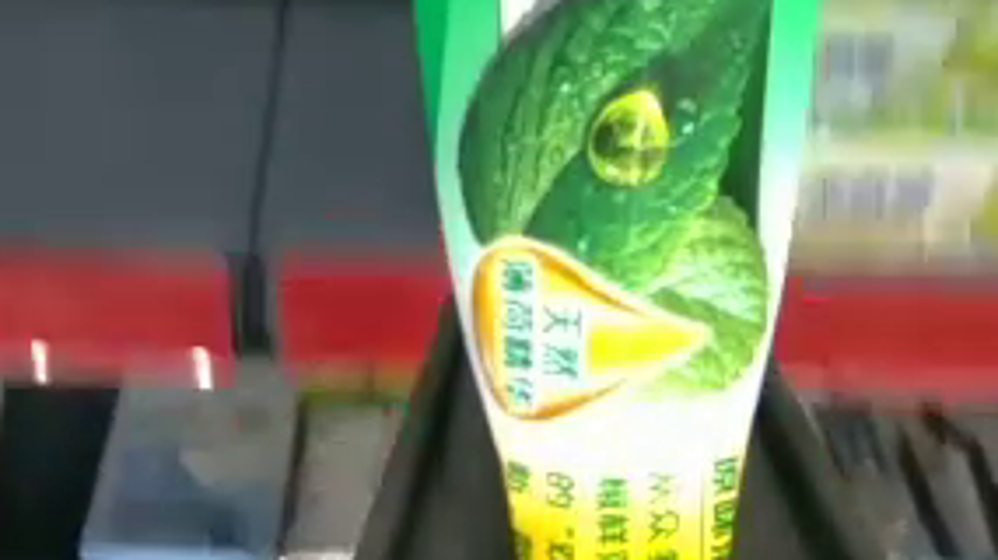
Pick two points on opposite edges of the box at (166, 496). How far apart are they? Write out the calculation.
Actual size ≈ 11.7 cm
Edges: (98, 488), (283, 510)
Apparent size = √((283 - 98)² + (510 - 488)²) = 186 px
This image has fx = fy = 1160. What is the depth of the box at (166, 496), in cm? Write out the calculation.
Distance from the camera = focal length · actual size / apparent size = 1160 · 11.7 / 186 = 73.0 cm
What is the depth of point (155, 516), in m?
0.733
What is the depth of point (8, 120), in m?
0.408
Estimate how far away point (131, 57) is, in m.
0.438
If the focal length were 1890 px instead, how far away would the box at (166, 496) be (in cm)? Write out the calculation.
Distance from the camera = focal length · actual size / apparent size = 1890 · 11.7 / 186 = 118.9 cm
